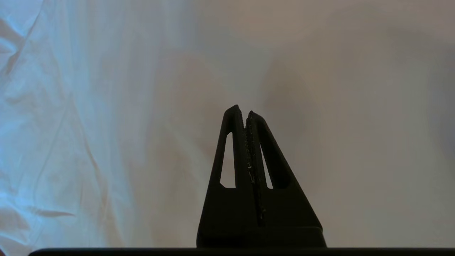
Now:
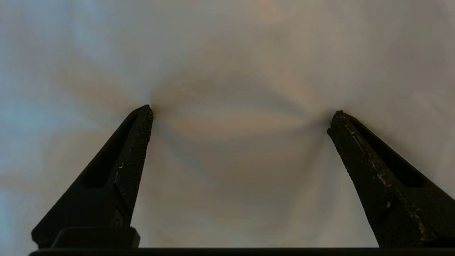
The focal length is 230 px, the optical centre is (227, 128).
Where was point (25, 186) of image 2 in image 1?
[138, 164]
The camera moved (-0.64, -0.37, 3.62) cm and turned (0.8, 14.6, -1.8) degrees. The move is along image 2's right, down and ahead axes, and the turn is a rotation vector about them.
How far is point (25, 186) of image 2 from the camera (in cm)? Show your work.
In image 1: (138, 164)
Lens distortion: small
Corrected for the turn = (138, 164) rotated by (-0.8, -14.6, 1.8) degrees = (60, 169)
Parallax in x = 60 - 25 = 35 px
Pixels from centre = 60 - 227 = -167 px
Depth = (focal length · move right - pixels from centre · move ahead) / parallax = (230 · (-0.64) - (-167) · 3.62) / 35 = (-147.2 - (-604.54)) / 35 = 457.34 / 35 = 13.1 cm
